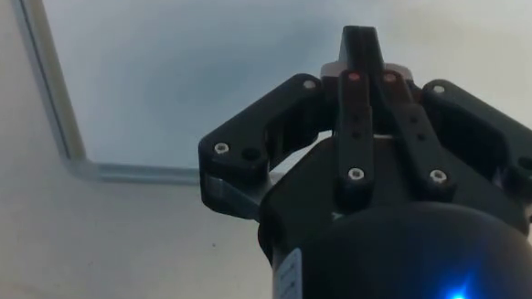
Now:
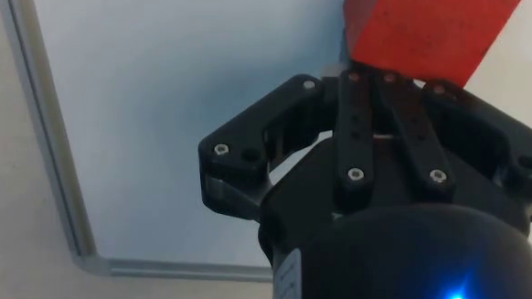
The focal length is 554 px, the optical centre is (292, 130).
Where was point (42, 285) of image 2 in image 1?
[33, 193]
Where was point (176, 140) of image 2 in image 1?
[159, 31]
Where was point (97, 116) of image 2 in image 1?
[77, 3]
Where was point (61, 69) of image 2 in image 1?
out of view
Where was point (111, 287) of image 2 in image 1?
[101, 195]
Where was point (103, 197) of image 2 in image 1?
[89, 95]
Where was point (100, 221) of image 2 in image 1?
[86, 122]
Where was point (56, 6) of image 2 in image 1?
out of view
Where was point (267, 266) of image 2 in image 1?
hidden
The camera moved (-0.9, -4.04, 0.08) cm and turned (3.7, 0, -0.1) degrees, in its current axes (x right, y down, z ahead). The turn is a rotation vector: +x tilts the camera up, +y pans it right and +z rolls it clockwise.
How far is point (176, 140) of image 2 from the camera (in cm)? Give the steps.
In image 1: (159, 31)
Lens distortion: small
Without the rotation = (159, 31) rotated by (-3.7, 0, 0.1) degrees = (160, 67)
Parallax in y = 67 - 140 = -73 px
Pixels from centre = 67 - 130 = -63 px
Depth = (focal length × move down - pixels from centre × move ahead) / parallax = (554 × (-4.04) - (-63) × 0.08) / (-73) = (-2238.16 - (-5.04)) / (-73) = -2233.12 / (-73) = 30.6 cm
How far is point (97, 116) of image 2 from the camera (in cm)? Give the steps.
In image 1: (77, 3)
Lens distortion: small
Without the rotation = (77, 3) rotated by (-3.7, 0, 0.1) degrees = (80, 40)
Parallax in y = 40 - 116 = -76 px
Pixels from centre = 40 - 130 = -90 px
Depth = (focal length × move down - pixels from centre × move ahead) / parallax = (554 × (-4.04) - (-90) × 0.08) / (-76) = (-2238.16 - (-7.2)) / (-76) = -2230.96 / (-76) = 29.4 cm
